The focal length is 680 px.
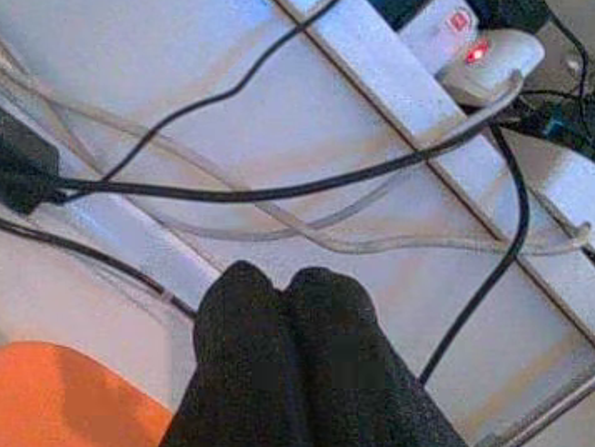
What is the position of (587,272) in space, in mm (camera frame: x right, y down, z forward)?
(225, 40, 546)

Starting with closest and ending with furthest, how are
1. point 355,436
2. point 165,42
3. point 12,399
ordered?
point 355,436 < point 12,399 < point 165,42

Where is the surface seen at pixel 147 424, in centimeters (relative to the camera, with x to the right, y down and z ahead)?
(-7.1, 9.5, 30.7)

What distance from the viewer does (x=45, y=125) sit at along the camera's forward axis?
413mm

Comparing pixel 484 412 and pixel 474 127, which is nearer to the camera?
pixel 474 127

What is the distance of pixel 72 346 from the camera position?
0.329 meters

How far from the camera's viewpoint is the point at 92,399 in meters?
0.287

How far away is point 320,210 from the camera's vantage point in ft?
1.599

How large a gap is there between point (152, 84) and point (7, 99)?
0.090 metres

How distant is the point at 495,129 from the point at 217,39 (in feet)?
0.688

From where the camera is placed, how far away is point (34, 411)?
9.90 inches

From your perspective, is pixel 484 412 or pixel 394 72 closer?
pixel 394 72

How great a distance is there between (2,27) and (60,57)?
38mm

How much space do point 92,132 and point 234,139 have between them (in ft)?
0.306

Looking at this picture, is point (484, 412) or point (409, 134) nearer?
point (409, 134)

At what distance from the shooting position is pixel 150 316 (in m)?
0.428

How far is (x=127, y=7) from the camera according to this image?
1.344ft

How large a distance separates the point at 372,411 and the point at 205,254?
0.427 m

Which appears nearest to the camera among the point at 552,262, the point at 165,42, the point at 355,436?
the point at 355,436

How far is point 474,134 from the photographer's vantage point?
0.449 m

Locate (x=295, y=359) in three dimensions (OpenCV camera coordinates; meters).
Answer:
(0.000, 0.016, 0.077)

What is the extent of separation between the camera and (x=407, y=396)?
0.231ft

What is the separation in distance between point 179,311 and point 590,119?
377mm
